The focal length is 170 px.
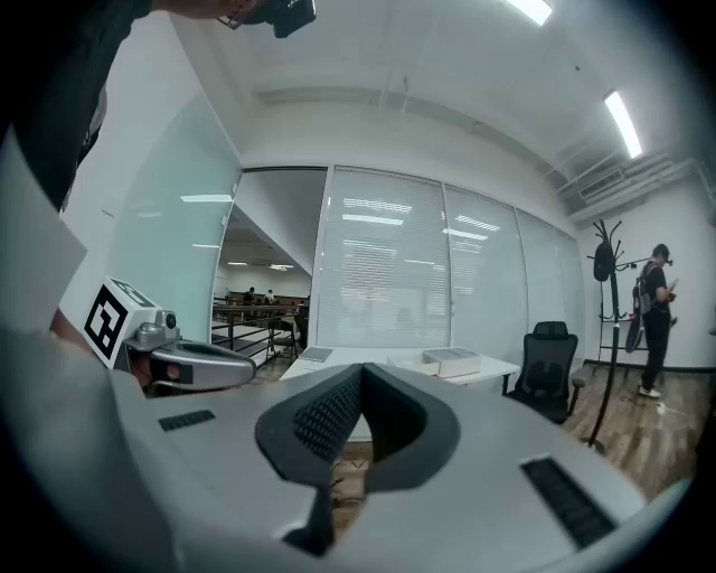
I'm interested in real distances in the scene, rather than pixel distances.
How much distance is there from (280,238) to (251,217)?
1.061m

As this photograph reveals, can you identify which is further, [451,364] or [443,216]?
[443,216]

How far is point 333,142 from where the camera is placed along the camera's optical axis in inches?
55.24

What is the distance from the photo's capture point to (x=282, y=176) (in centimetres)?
213.1

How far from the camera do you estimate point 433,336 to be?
50.23 inches

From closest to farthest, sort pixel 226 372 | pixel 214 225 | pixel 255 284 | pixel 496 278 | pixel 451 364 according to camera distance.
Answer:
pixel 226 372 → pixel 451 364 → pixel 214 225 → pixel 496 278 → pixel 255 284

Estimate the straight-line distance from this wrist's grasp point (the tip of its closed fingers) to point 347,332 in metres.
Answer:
1.157

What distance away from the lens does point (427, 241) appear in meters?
1.384

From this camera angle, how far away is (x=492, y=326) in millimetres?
1346

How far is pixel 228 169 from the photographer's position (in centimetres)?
112.2

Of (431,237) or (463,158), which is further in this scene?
(463,158)

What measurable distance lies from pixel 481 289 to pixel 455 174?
125.7 cm

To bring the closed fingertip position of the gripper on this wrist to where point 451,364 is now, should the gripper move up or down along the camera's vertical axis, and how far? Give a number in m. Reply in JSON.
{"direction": "down", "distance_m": 0.323}

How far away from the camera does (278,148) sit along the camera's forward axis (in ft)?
4.350

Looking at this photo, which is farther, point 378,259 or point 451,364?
point 378,259

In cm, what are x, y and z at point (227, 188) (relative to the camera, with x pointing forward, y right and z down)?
(118.3, -122.8, -86.3)

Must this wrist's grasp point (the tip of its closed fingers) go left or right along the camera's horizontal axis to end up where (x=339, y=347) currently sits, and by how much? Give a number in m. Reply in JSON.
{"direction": "left", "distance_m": 0.156}

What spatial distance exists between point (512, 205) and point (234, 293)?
6321 mm

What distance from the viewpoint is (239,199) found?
67.40 inches

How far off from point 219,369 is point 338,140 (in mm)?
2007

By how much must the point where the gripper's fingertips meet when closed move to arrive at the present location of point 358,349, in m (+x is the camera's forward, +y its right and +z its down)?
(1.038, -0.018, 0.419)

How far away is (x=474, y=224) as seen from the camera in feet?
4.818

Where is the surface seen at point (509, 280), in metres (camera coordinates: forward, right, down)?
(1.431, 1.532, -0.027)

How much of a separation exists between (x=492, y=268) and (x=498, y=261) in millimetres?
123

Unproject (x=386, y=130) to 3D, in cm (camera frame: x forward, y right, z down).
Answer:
(149.9, 27.2, -170.6)

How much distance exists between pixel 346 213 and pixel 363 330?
0.954m

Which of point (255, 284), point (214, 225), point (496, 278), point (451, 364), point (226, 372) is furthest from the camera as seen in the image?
point (255, 284)
